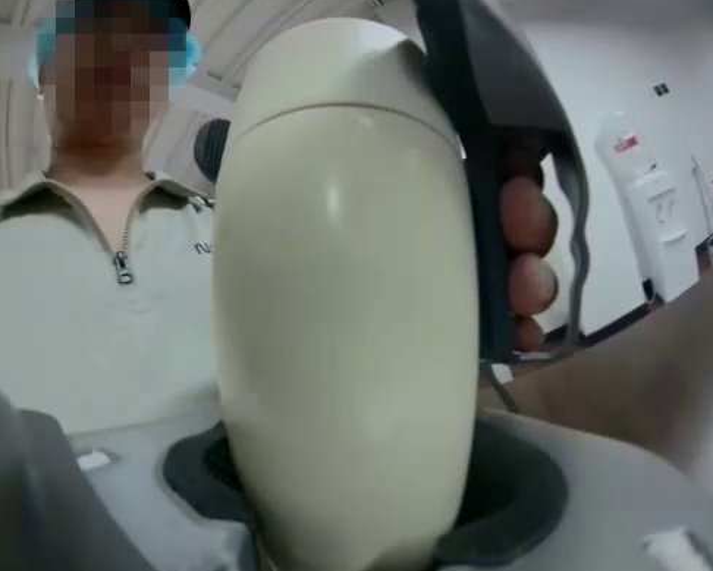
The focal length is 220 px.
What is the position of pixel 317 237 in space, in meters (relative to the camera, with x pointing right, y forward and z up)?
(-0.008, 0.047, 0.011)

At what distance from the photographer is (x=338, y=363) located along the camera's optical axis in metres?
0.046

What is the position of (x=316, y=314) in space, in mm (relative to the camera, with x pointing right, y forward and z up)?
(-9, 47, -6)

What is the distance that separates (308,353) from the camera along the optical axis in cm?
4.7

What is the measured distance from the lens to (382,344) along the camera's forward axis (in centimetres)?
4.8

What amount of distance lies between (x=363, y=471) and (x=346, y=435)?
0.013 m

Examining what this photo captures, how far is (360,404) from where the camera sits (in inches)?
1.81

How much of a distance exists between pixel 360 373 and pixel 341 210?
0.119ft

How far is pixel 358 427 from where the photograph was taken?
0.149ft

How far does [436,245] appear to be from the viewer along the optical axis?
0.053 metres

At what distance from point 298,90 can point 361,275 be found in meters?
0.056

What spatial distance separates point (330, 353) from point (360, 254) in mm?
22

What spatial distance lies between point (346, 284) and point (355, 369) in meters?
0.019

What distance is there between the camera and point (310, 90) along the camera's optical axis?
5.0cm

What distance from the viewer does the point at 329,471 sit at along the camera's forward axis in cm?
4.6

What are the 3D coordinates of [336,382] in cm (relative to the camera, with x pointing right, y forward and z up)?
(-0.4, 4.6, -2.1)

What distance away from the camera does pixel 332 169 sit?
0.159 feet
